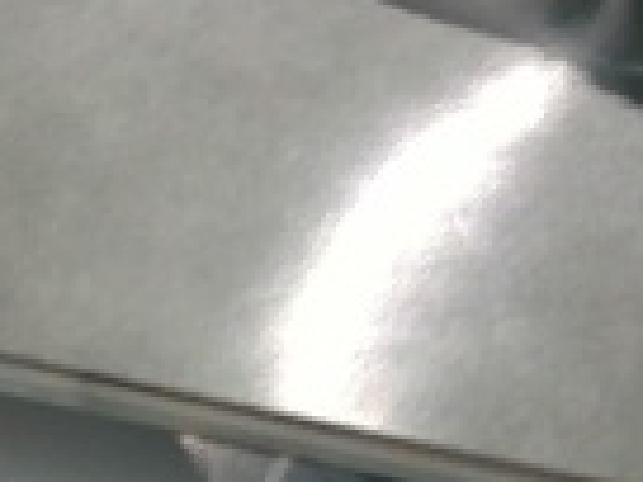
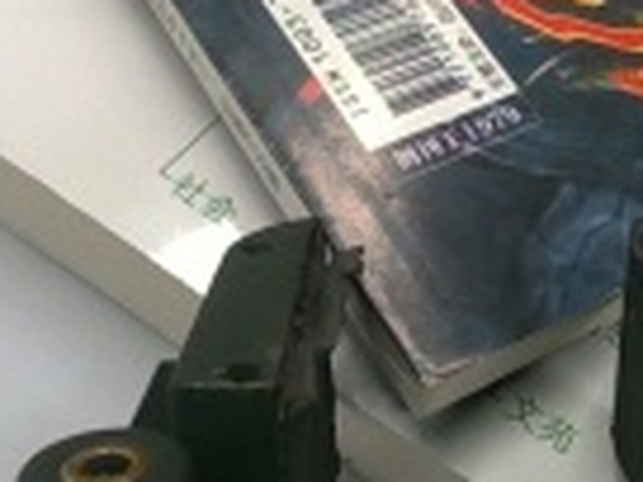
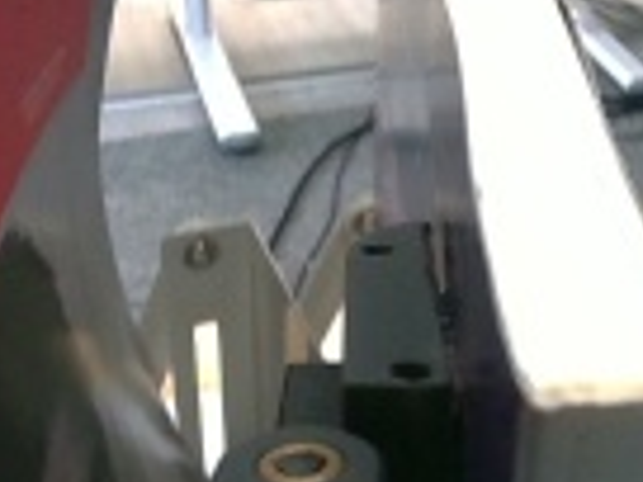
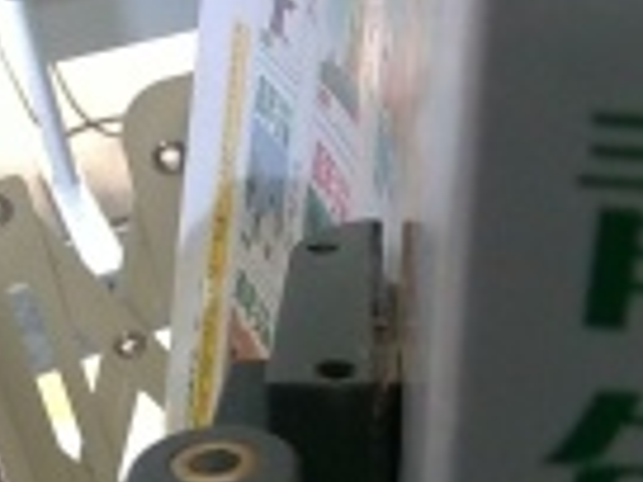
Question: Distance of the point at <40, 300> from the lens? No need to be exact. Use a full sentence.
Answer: The point at <40, 300> has a depth from the camera of 284 mm.

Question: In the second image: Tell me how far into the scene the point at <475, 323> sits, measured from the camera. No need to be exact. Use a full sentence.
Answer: The camera is separated from the point at <475, 323> by 97 mm.

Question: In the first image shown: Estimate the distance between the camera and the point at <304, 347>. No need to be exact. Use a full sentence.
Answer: The point at <304, 347> lies at roughly 99 mm from the camera.

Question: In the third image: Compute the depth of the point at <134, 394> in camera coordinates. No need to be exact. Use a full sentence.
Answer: From the lens, the point at <134, 394> is about 258 mm away.

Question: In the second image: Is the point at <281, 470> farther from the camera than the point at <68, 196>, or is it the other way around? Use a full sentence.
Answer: As for the point at <281, 470> and the point at <68, 196>, the farther away is the point at <68, 196>.

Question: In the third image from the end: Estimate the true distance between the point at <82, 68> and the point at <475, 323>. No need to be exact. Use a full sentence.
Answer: distance from the point at <82, 68> to the point at <475, 323> is roughly 62 mm

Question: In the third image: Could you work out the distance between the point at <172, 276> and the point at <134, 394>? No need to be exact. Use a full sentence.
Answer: The 3D distance between the point at <172, 276> and the point at <134, 394> comes to 31 mm.

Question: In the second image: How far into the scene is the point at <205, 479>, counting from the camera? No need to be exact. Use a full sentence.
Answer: The point at <205, 479> lies at roughly 74 mm from the camera.

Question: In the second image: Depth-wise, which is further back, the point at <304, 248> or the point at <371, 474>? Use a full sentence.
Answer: Comparing the point at <371, 474> and the point at <304, 248>, the more distant object is the point at <371, 474>.

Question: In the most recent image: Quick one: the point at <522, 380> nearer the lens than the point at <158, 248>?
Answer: yes

